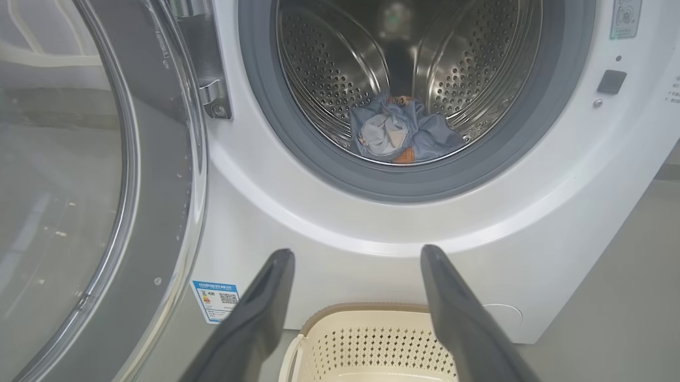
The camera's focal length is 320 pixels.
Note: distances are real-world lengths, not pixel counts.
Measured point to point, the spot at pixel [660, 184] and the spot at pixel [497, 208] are 41.2 inches apart.
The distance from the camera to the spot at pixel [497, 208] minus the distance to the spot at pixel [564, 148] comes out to 2.0 inches.
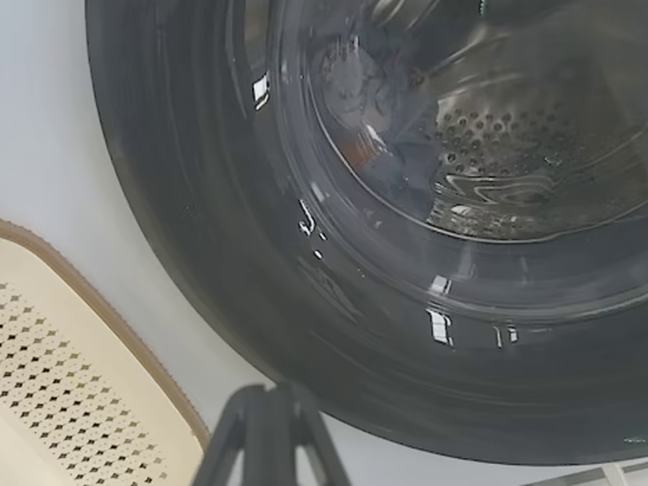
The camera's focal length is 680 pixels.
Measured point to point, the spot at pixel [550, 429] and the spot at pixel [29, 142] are 14.8 inches apart.
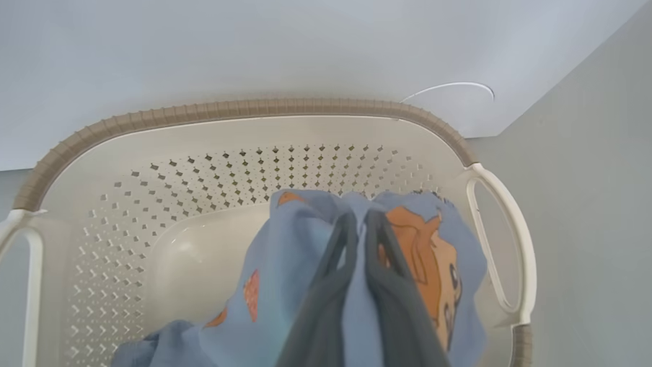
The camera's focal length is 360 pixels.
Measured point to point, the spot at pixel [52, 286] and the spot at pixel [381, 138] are 9.0 inches apart.
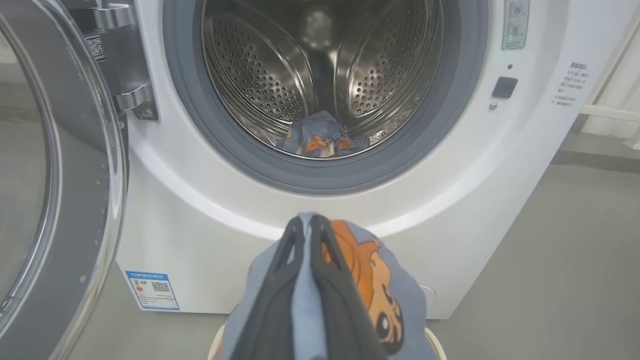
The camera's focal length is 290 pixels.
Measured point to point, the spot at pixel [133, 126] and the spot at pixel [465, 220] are 16.8 inches apart.
